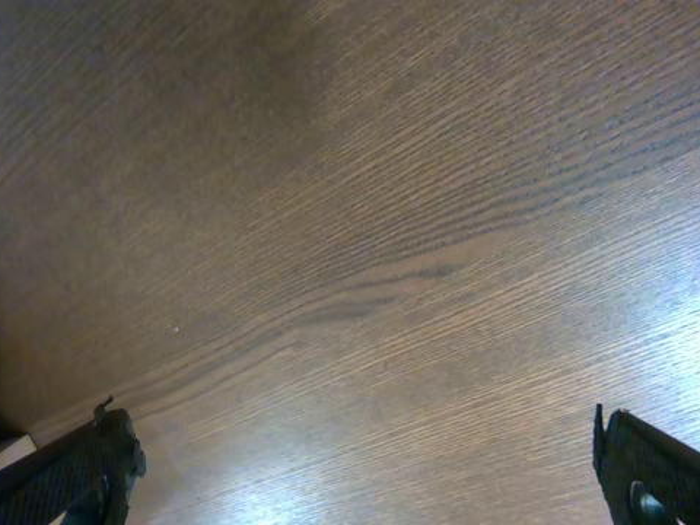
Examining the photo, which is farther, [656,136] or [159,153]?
[159,153]

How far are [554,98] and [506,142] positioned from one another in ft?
0.089

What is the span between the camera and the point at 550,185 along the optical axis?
0.708ft

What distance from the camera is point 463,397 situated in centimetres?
26.0

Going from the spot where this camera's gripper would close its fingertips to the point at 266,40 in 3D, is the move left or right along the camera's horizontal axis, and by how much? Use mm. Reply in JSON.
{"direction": "left", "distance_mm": 45}

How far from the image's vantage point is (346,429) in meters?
0.287

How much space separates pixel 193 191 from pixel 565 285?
0.665ft

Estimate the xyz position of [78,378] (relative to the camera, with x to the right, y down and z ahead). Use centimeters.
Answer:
(-18.8, 8.0, 33.4)

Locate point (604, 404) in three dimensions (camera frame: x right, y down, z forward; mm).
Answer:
(133, 74, 240)

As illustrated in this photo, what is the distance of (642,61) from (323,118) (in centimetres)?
14.4

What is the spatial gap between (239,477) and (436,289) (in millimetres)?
193

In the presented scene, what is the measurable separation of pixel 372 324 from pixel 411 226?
0.060 m

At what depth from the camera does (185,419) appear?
0.318m

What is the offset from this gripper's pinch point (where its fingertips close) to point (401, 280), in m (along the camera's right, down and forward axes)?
(0.024, -0.025, 0.154)

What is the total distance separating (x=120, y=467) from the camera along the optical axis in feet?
0.295

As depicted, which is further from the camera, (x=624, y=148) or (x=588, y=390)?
(x=588, y=390)

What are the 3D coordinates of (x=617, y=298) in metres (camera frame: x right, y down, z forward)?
(0.130, 0.017, 0.223)

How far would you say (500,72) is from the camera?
0.208 metres

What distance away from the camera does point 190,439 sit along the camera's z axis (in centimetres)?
32.3

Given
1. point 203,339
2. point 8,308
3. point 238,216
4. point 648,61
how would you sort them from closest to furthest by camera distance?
point 648,61, point 238,216, point 203,339, point 8,308

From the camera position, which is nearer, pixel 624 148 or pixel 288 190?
pixel 624 148

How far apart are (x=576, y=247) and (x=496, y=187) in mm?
48

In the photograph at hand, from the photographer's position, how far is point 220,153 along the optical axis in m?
0.255

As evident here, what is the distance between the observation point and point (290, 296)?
26.9cm

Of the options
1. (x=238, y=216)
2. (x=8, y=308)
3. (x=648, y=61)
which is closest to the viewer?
(x=648, y=61)

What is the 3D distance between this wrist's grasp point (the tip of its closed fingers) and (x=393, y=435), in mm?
198

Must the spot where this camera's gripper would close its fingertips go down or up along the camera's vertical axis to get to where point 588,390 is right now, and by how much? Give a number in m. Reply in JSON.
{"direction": "down", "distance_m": 0.032}
